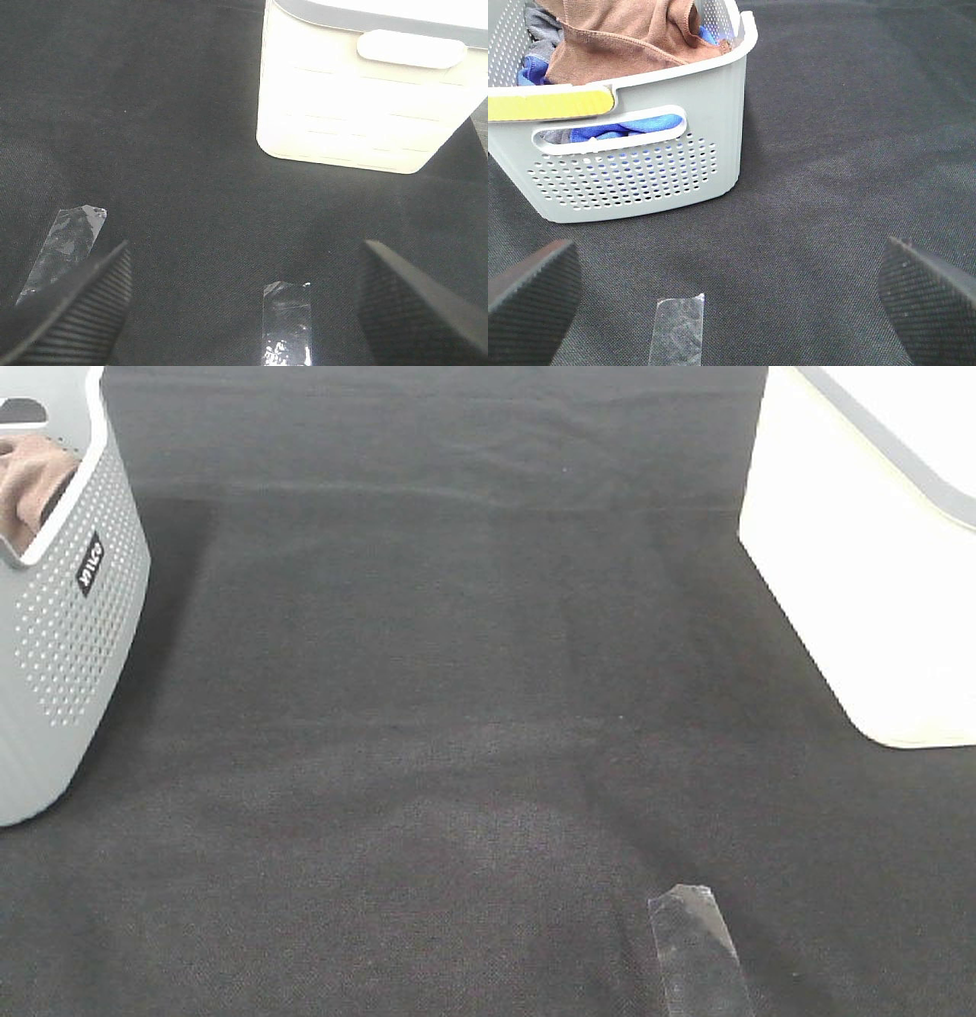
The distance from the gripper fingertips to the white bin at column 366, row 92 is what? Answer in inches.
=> 11.5
